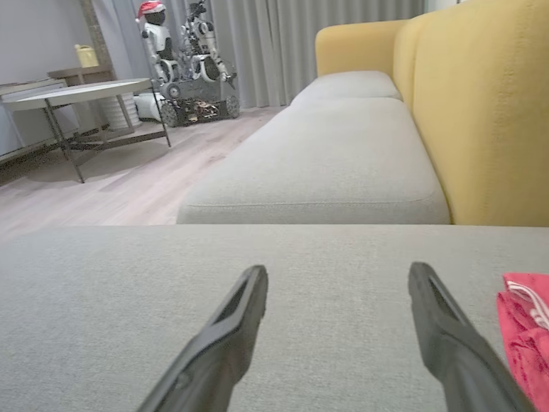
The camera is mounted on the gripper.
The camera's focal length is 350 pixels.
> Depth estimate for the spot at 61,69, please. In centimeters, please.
320.7 cm
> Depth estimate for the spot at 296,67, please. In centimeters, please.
379.1 cm
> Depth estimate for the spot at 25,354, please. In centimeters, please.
34.0 cm
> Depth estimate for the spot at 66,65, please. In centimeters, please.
327.8 cm
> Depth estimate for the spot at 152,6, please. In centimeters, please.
365.6 cm
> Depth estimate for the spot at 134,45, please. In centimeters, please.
398.0 cm
